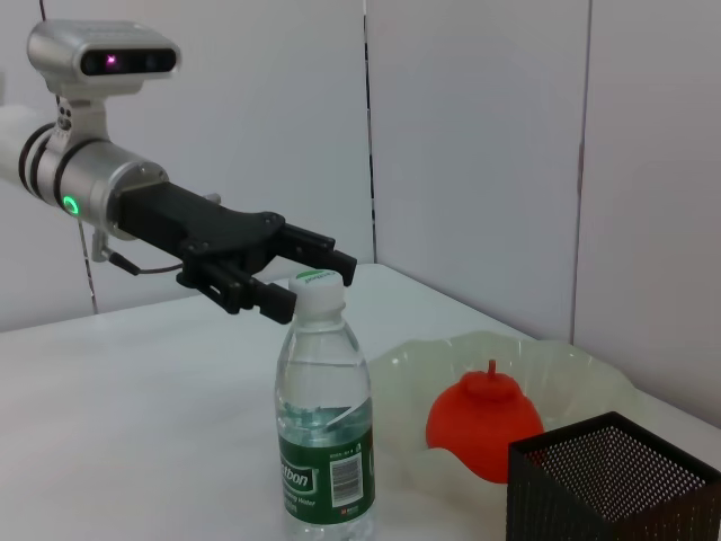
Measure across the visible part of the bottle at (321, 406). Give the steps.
Actual size ≈ 5.7 cm
Edges: (276, 408), (370, 404)
Size in the image = √((370 - 276)² + (408 - 404)²) = 94 px
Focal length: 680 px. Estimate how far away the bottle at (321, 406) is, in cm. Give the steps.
Depth = focal length × actual size / size in the image = 680 × 5.7 / 94 = 41.2 cm
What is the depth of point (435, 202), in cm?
87.8
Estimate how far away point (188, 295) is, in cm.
92.9
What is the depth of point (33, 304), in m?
0.850
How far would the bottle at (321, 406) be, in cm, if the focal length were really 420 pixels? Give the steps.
Depth = focal length × actual size / size in the image = 420 × 5.7 / 94 = 25.5 cm
